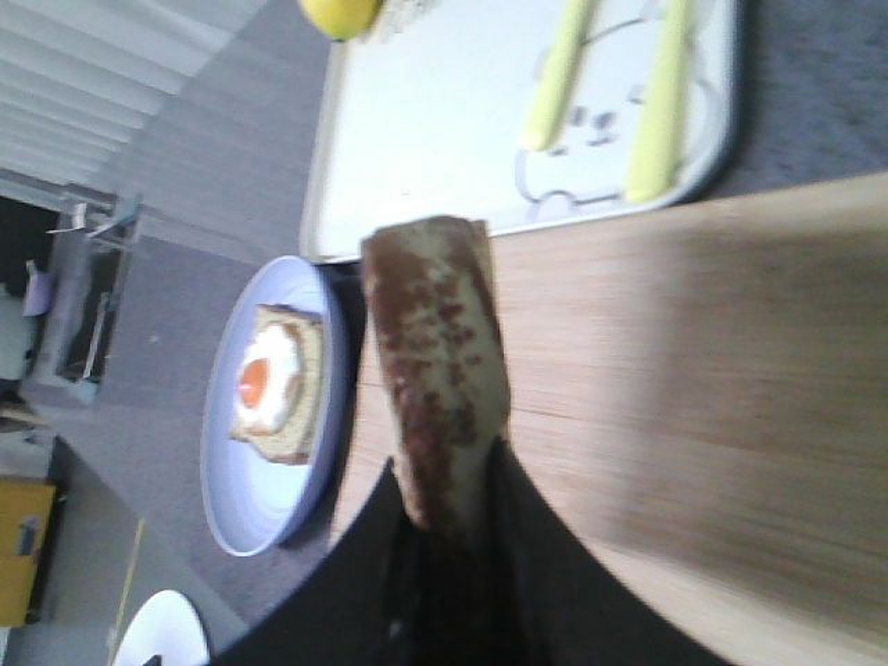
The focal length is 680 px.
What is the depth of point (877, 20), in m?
0.235
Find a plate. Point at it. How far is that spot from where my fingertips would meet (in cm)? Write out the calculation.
Where the fingertips would meet: pixel (457, 504), depth ≈ 11.7 cm
Plate: pixel (257, 500), depth ≈ 53.1 cm
Forward = object depth - fingertip depth = 53.1 - 11.7 = 41.4 cm
Right of the fingertips ≈ -14.4 cm
Down from the fingertips ≈ 11.0 cm
Straight-line distance = √(forward² + right² + down²) = √(41.4² + (-14.4)² + 11.0²) = 45.2 cm
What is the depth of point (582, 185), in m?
0.327
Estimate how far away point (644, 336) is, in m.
0.261
